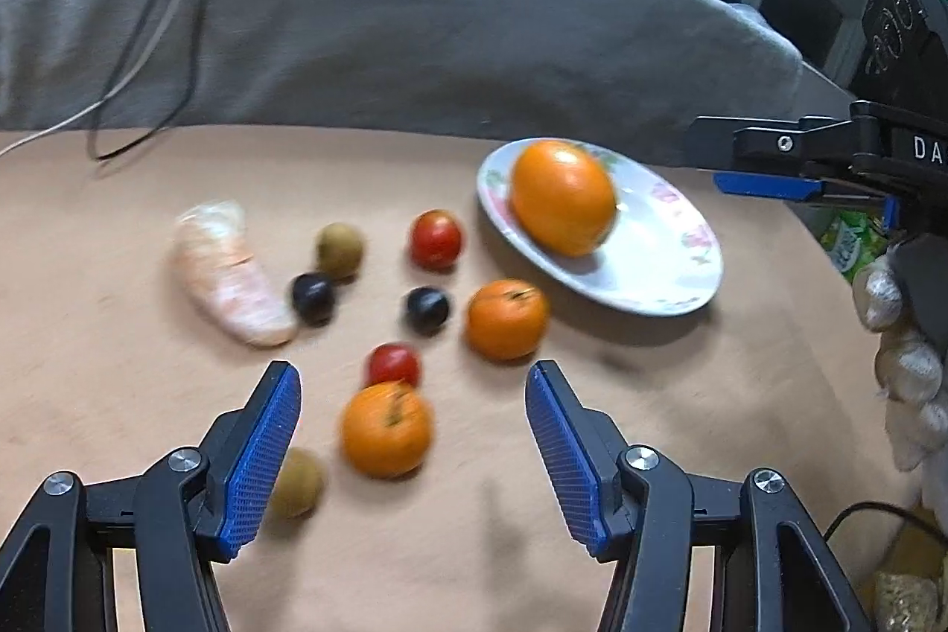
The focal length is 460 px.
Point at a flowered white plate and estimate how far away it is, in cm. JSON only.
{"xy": [668, 269], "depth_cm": 27.8}
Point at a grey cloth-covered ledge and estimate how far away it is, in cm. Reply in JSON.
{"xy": [349, 16], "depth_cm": 29.1}
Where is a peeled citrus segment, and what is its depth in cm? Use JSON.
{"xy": [234, 277], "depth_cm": 20.5}
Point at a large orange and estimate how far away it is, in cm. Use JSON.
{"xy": [563, 197], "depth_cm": 24.9}
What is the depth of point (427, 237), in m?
0.247
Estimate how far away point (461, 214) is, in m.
0.300
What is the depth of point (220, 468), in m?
0.073
